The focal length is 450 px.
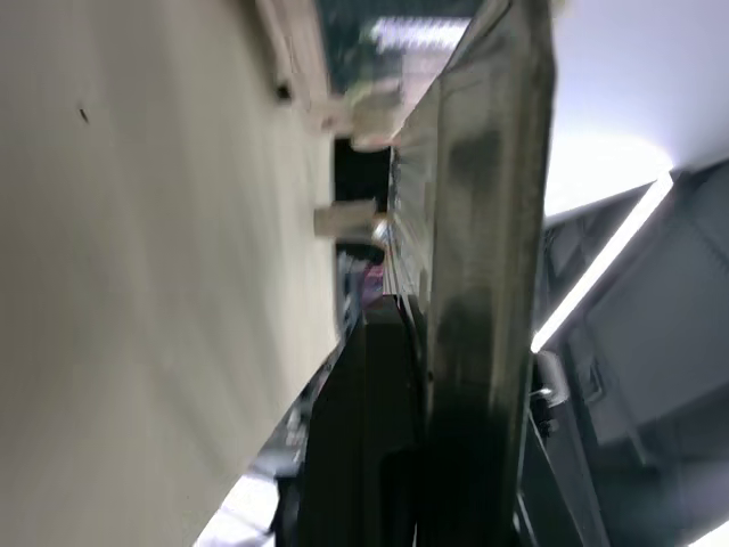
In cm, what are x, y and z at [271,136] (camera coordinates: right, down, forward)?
(-6.4, -9.6, 31.1)

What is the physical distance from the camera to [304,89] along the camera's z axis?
317mm

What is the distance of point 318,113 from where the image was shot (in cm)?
35.1

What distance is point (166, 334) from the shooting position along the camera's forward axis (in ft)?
0.549

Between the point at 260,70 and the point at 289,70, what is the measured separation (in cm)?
2.0

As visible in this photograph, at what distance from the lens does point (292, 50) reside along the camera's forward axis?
0.904 feet

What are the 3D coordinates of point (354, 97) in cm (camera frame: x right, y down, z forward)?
(-0.7, -13.1, 33.1)

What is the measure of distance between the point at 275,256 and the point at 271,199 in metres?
0.040

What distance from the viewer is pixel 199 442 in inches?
7.62

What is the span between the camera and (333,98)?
0.331 metres

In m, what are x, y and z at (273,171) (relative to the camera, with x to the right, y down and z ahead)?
(-0.063, -0.073, 0.316)

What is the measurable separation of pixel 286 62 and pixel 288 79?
23mm

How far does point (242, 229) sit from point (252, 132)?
6.5 centimetres

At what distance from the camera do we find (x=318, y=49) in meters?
0.276

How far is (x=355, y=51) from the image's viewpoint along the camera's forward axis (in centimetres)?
27.9

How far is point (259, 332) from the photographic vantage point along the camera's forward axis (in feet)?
0.907
